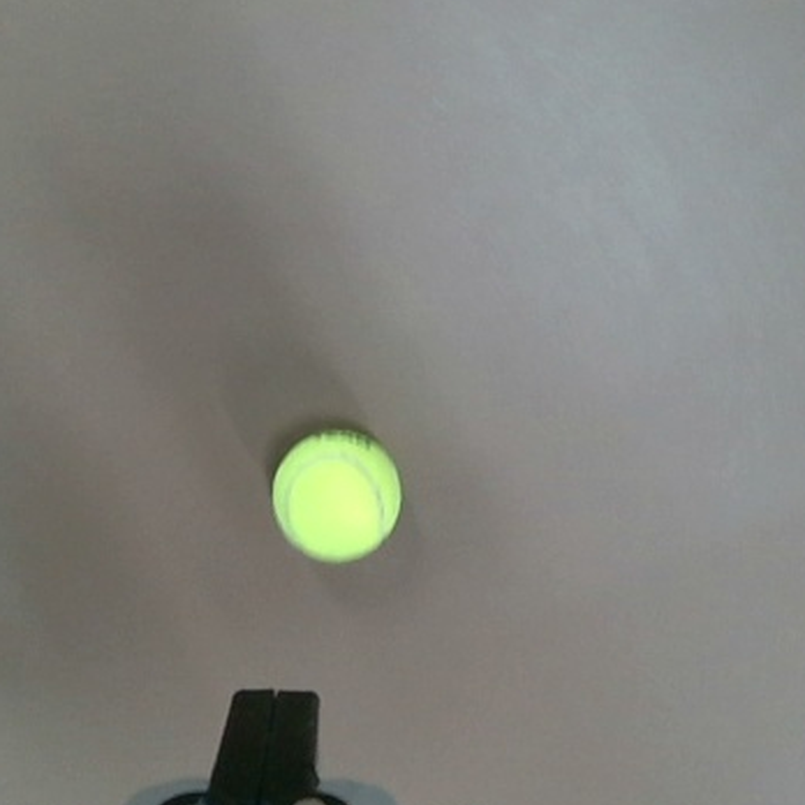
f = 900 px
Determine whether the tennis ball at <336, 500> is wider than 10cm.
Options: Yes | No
No
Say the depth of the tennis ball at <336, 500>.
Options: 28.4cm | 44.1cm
44.1cm
